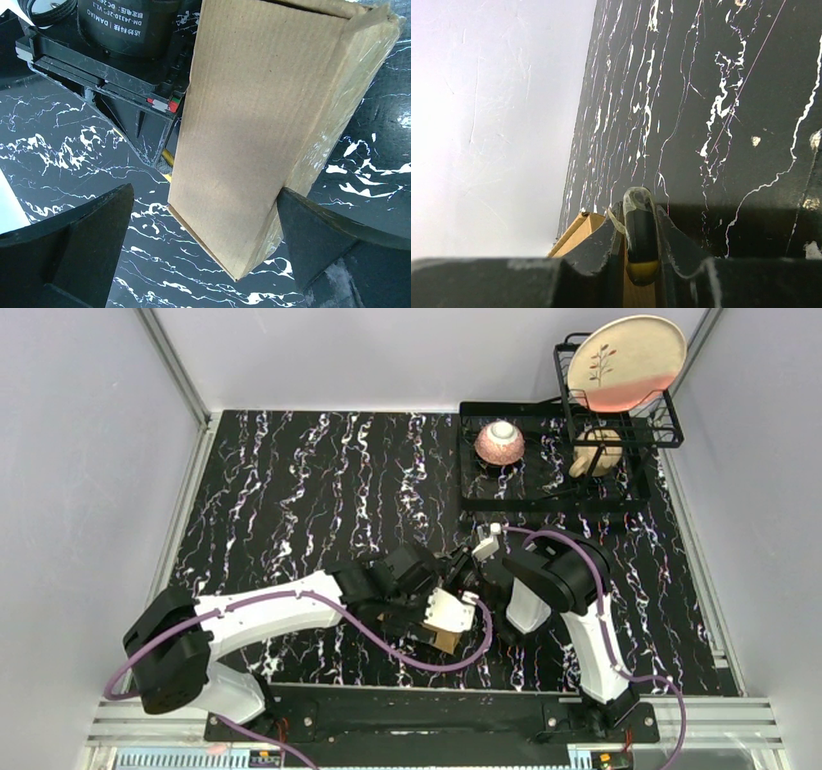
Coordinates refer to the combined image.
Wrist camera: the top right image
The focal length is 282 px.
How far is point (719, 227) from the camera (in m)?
0.131
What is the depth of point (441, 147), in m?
0.603
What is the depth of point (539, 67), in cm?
63.9
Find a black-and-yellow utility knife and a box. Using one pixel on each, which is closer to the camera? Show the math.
Black-and-yellow utility knife: at (641, 240), depth ≈ 10.3 cm
Box: at (579, 229), depth ≈ 18.5 cm
Comparison: 10.3 < 18.5
Closer to the camera: black-and-yellow utility knife
